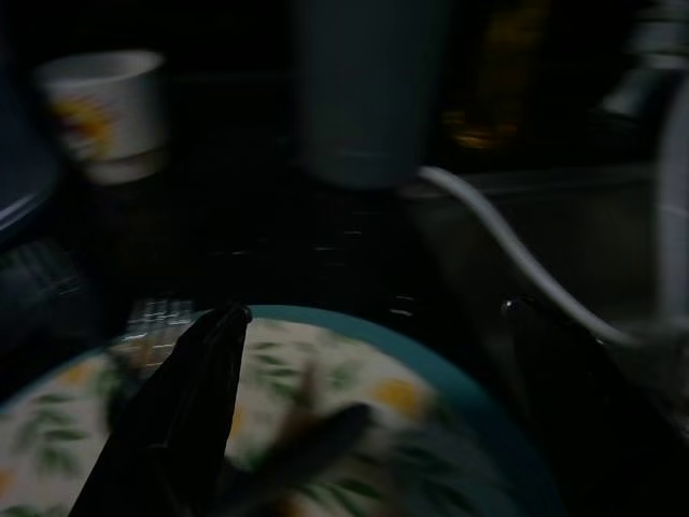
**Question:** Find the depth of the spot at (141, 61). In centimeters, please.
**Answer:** 33.4 cm

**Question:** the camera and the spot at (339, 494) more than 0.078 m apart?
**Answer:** Yes

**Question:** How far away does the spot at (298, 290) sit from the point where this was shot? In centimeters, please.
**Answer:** 23.9 cm

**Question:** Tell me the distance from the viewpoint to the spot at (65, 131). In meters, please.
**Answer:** 0.320 m

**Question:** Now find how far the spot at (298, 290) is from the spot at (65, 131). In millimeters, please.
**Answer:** 226 mm

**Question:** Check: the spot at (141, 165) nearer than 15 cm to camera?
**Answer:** No

